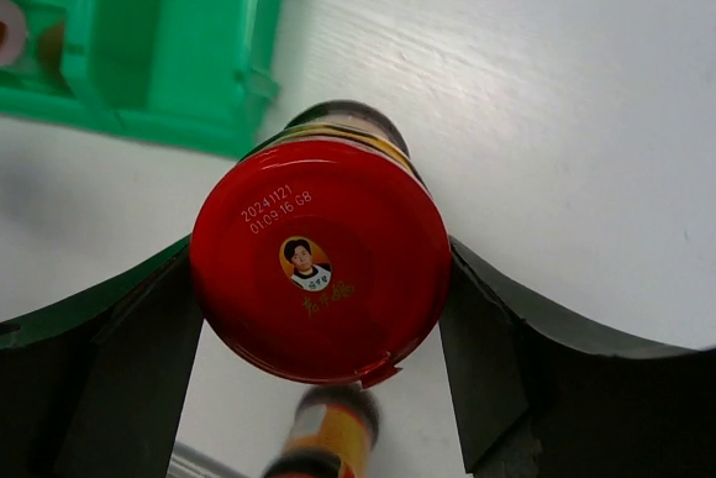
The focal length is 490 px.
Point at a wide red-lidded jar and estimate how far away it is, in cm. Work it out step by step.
Pixel: (320, 246)
Endpoints: (248, 156), (404, 357)
Apparent size = √((404 - 248)² + (357 - 156)²) = 254 px
Real size ≈ 6.3 cm
Depth = focal length × real size / apparent size = 490 × 6.3 / 254 = 12.2 cm
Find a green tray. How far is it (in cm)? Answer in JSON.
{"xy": [168, 1], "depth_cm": 38.6}
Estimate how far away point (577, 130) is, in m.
0.345
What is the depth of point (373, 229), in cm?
11.1
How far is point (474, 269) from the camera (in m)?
0.112
